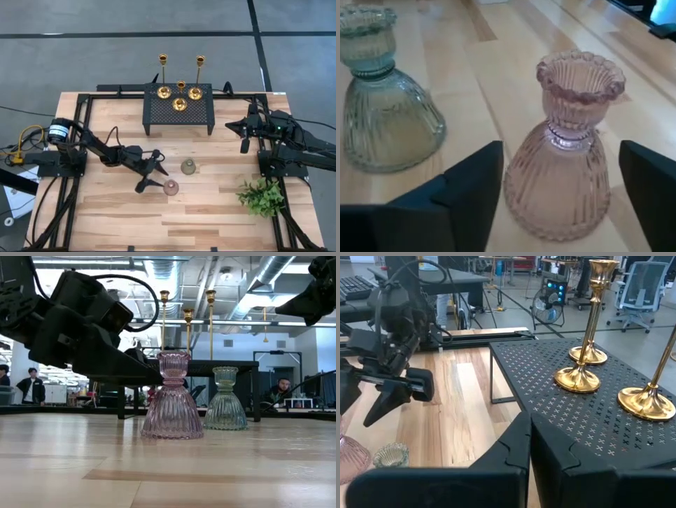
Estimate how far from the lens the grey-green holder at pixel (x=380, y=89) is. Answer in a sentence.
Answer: Relative to the camera, the grey-green holder at pixel (x=380, y=89) sits at a depth of 16.3cm.
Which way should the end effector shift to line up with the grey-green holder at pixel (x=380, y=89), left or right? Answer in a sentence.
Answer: Relative to the end effector, the grey-green holder at pixel (x=380, y=89) falls on the left.
